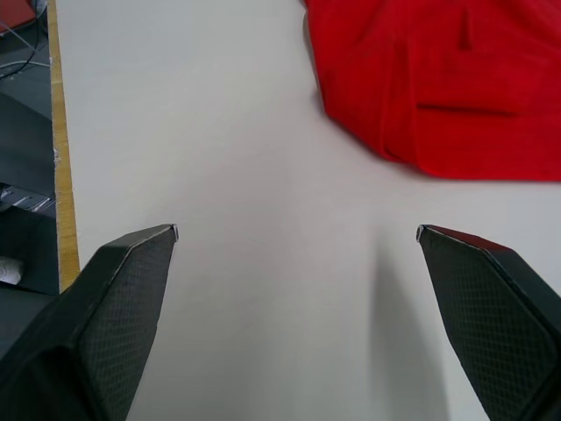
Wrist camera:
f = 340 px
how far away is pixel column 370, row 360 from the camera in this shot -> 9.7 cm
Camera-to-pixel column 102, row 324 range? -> 5.9 cm
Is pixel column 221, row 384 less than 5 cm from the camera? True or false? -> False
